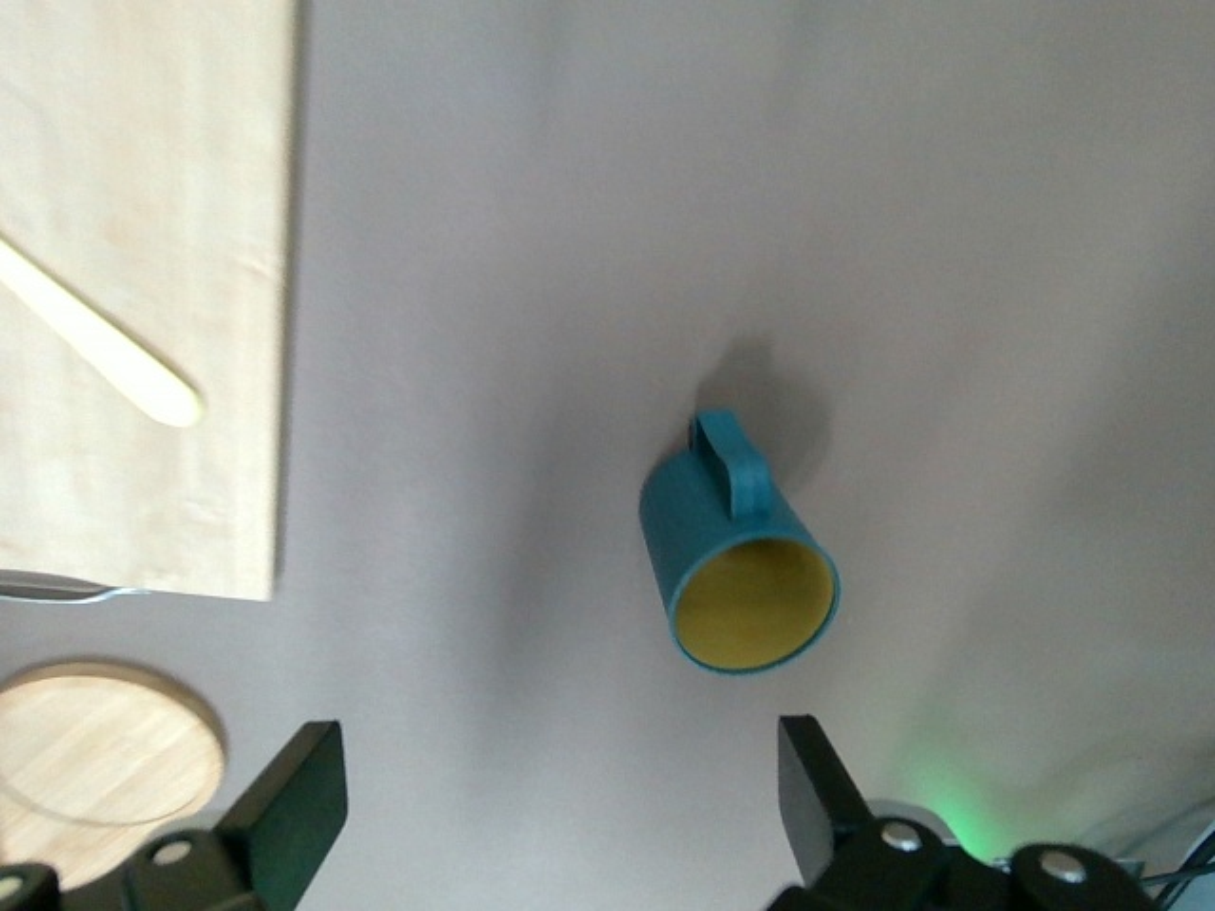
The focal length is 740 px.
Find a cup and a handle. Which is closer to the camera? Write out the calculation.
Cup: at (756, 621), depth: about 36.0 cm
Handle: at (735, 465), depth: about 31.8 cm
Comparison: 31.8 < 36.0
Closer to the camera: handle
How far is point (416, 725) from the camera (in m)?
0.455
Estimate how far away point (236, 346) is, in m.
0.318
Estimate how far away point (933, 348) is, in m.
0.387
